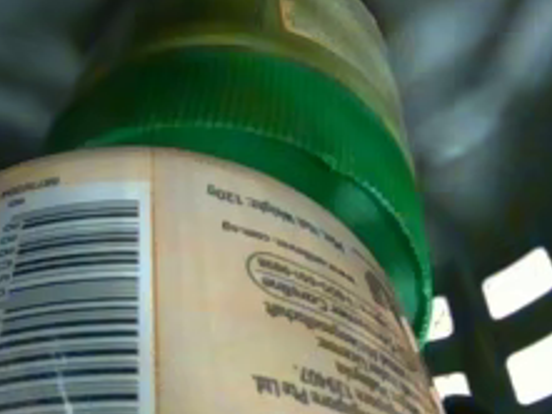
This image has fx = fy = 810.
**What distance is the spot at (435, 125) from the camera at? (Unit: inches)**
8.1 in

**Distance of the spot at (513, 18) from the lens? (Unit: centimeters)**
19.0 cm

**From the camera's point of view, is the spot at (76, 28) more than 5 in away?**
yes

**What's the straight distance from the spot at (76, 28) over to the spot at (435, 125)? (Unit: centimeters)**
9.0 cm

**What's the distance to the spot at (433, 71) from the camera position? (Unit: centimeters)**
19.7 cm

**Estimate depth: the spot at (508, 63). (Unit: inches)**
7.7 in

